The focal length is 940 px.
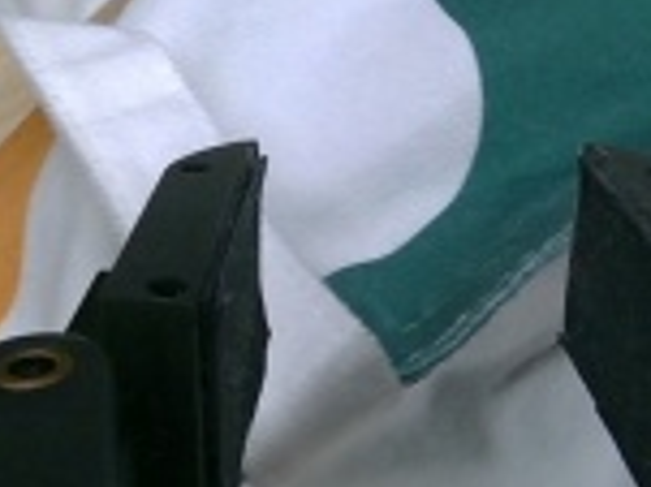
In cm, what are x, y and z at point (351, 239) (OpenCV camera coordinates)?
(0.5, -0.1, 17.4)

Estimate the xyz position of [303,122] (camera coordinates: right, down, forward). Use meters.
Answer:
(-0.004, -0.024, 0.189)

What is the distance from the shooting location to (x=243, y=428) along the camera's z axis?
0.314ft

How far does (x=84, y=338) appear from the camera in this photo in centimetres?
7.9

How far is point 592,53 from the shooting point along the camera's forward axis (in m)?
0.189

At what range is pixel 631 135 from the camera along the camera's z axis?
0.179 meters

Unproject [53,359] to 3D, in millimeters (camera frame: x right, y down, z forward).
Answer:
(-22, 9, 76)

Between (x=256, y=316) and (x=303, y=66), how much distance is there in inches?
3.85

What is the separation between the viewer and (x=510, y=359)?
23.0 cm

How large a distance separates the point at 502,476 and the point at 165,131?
108 mm

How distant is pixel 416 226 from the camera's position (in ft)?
0.573

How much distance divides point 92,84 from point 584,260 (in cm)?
10.4

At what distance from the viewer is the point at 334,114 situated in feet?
0.622

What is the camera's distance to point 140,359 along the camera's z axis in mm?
80

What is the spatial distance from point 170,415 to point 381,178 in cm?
10.6

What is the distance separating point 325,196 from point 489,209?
0.102 feet

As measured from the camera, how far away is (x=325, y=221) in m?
0.177

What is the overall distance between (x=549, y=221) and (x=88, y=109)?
8.6cm
